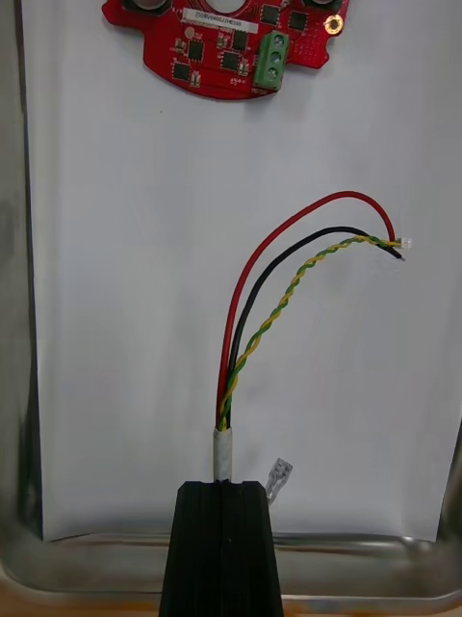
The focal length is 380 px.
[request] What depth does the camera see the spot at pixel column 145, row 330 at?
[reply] 17.5 cm.
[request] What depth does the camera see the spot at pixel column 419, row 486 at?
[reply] 20.7 cm.
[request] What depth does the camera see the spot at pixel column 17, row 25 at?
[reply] 13.7 cm.
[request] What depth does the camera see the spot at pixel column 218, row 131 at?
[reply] 15.4 cm.
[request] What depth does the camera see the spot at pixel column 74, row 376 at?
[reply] 17.8 cm.
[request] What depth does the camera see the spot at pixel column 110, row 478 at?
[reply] 19.4 cm.
